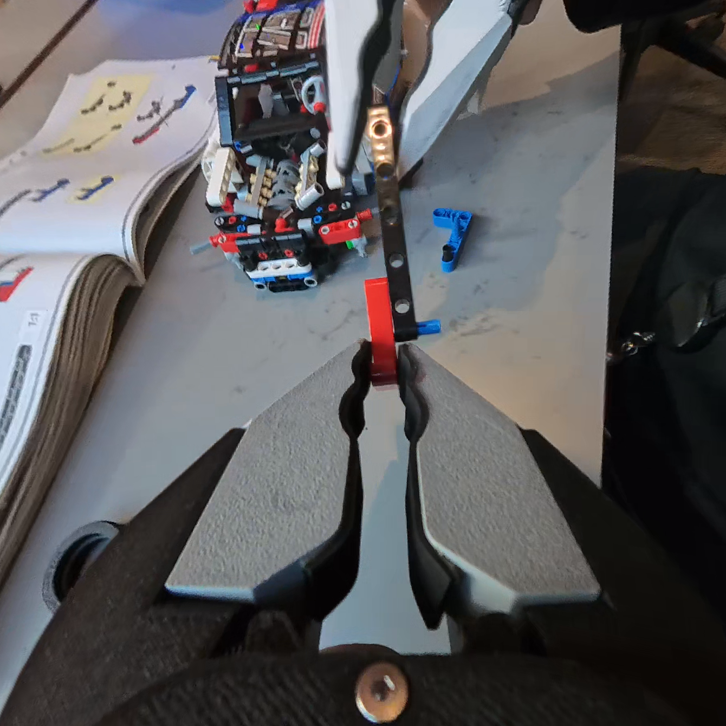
In this image, the depth of the surface at (152, 455) is roughly 23.8cm.
Measured from the camera, the farther of the surface at (69, 521) and the surface at (430, 330) is the surface at (69, 521).
The distance from the camera to the surface at (173, 6) comes out to 51.4cm.
From where the picture was taken, the surface at (659, 367) is about 21.3cm away.
Between the surface at (161, 453) and the surface at (252, 531), the object deeper in the scene is the surface at (161, 453).
A string stretched from the surface at (161, 453) to the surface at (430, 330) would measure 16.8cm.
The actual distance between the surface at (252, 531) and the surface at (69, 521) is close to 21.4cm.
